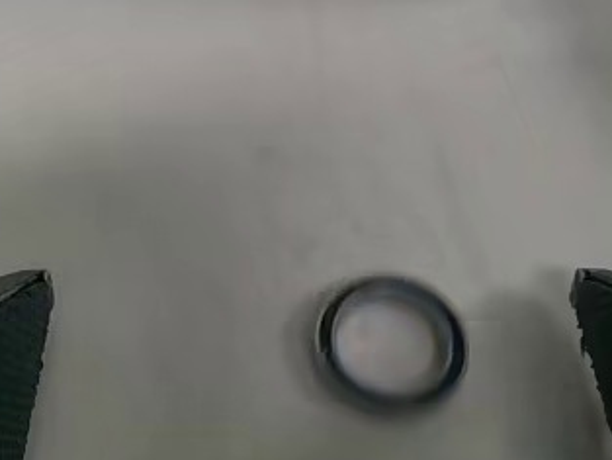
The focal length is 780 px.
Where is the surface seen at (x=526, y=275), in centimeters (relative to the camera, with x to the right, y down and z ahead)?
(3.2, 0.7, 11.6)

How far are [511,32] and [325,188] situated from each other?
52 mm

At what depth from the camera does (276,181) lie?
0.124 meters

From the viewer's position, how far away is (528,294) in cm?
11.4

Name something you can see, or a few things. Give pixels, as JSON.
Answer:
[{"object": "small ring", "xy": [392, 341]}]

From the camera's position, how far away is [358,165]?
127 millimetres

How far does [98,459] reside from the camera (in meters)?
0.097

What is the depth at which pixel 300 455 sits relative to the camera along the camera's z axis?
0.099 metres

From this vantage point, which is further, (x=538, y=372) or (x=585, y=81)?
(x=585, y=81)

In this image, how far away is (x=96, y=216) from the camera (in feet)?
0.385

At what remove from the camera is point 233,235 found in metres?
0.117

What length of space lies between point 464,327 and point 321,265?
0.073 ft

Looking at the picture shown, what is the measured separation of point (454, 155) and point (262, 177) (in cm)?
3.2

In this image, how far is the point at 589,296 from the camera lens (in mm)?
103

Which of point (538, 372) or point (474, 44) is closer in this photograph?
point (538, 372)

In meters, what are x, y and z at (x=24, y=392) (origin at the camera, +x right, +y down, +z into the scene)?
(-0.034, 0.019, 0.090)

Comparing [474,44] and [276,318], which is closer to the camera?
[276,318]

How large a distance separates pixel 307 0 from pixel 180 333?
7.4cm
